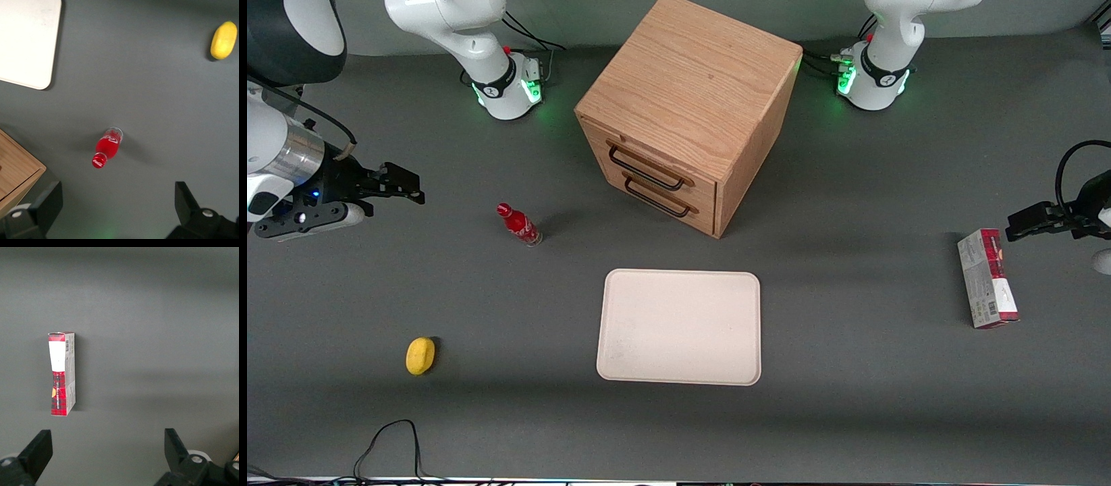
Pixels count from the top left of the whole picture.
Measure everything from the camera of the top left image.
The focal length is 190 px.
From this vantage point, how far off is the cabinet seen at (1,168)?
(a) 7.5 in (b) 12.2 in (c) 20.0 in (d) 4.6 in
(c)
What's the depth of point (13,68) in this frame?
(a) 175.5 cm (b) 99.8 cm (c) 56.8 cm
(c)
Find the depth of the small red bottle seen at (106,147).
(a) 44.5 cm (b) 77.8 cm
(a)
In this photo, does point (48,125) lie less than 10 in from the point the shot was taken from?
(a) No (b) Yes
(a)
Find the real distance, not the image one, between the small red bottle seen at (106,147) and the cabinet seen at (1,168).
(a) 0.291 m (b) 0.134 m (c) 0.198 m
(a)
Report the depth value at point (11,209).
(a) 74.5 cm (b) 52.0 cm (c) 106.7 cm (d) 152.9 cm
(b)
